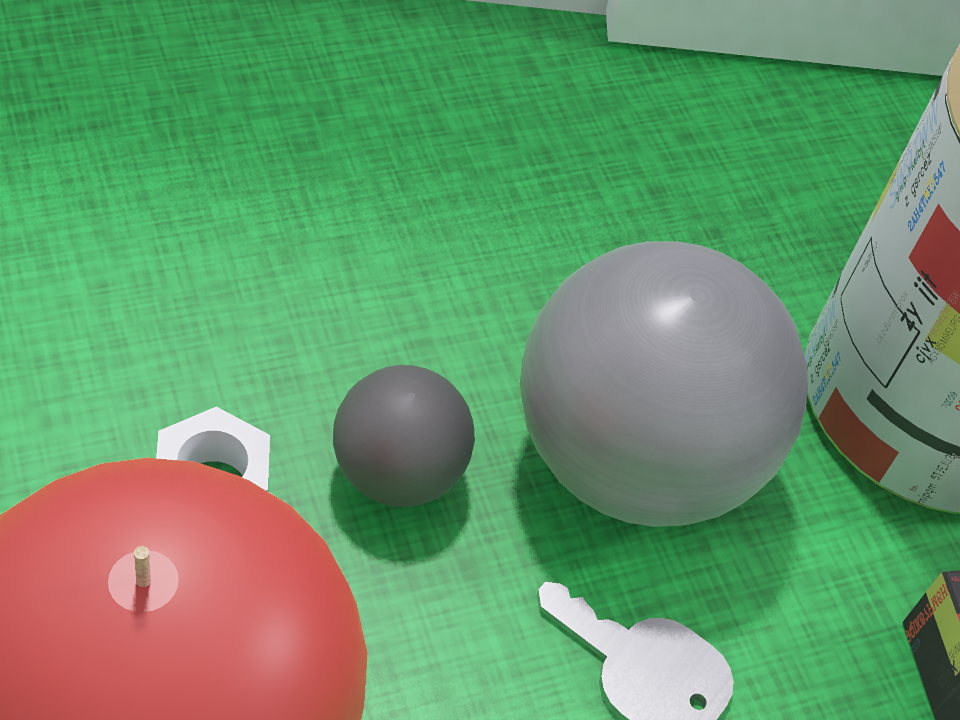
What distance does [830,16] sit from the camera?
476 millimetres

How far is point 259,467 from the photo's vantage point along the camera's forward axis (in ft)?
1.205

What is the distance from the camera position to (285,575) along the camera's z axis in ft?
0.947

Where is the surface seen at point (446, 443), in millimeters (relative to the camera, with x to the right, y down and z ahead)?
(-8, 19, 361)

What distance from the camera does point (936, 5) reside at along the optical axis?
473 mm

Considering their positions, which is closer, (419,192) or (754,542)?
(754,542)

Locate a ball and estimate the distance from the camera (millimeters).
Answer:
(403, 435), 358 millimeters

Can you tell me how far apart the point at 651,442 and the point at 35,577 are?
0.133 metres

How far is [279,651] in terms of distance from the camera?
280 mm

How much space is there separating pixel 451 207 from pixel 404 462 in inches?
4.13

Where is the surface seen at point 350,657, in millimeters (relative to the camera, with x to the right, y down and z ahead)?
(-24, 56, 297)

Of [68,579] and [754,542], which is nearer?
[68,579]

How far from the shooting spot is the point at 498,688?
0.358 m

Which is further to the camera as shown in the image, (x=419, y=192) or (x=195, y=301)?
(x=419, y=192)

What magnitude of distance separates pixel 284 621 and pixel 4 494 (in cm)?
11.6

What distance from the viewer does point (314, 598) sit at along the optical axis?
291 millimetres

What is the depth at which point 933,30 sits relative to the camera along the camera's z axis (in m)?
0.481

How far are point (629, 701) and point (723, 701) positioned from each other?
0.072 feet
